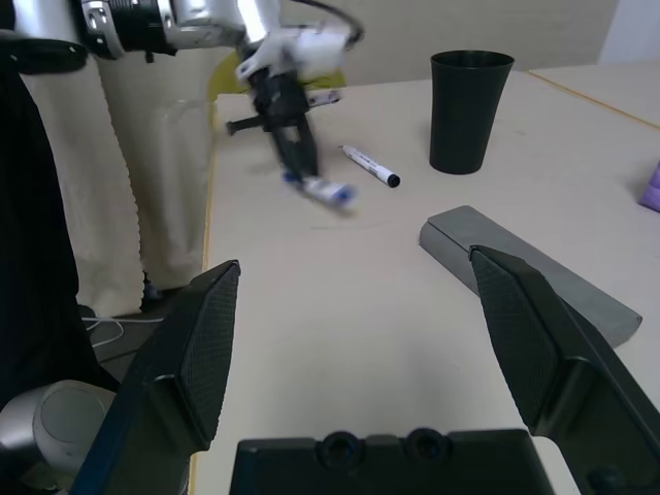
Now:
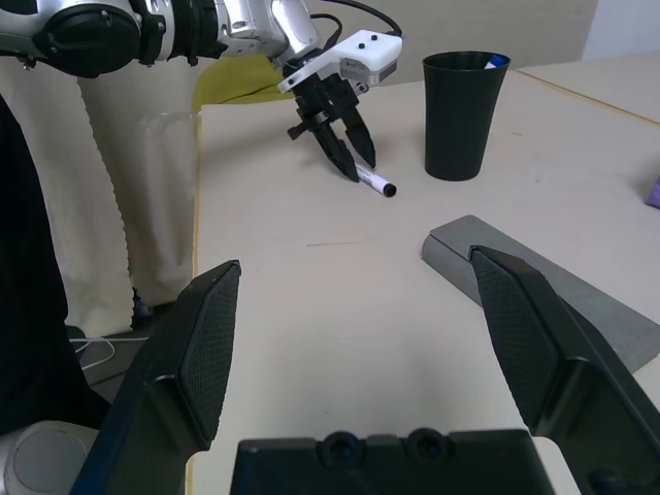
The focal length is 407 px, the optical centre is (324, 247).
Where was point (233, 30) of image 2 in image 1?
moved
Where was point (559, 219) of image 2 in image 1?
[553, 213]
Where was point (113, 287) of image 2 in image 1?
[125, 269]
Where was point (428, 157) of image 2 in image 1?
[433, 151]
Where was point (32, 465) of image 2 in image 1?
[56, 418]
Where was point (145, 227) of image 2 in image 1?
[158, 212]
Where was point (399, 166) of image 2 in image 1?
[405, 158]
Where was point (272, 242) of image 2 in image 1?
[282, 225]
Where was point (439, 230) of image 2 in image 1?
[437, 218]
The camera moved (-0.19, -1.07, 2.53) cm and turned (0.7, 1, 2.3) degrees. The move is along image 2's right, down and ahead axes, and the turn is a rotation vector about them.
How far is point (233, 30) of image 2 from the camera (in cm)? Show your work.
Same point in image 1: it moved, so can't triangulate
Estimated depth ~ 37.0 cm
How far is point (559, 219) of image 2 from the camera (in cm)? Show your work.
Same point in image 1: (553, 213)
Lens distortion: small
With the camera's turn undone = (553, 213) rotated by (-0.7, -1, -2.3) degrees = (542, 209)
Parallax in x = 542 - 559 = -17 px
Pixels from centre = 542 - 324 = 218 px
Depth = (focal length * move right - pixels from centre * move ahead) / parallax = (407 * (-0.19) - 218 * 2.53) / (-17) = (-77.33 - 551.54) / (-17) = -628.87 / (-17) = 37.0 cm
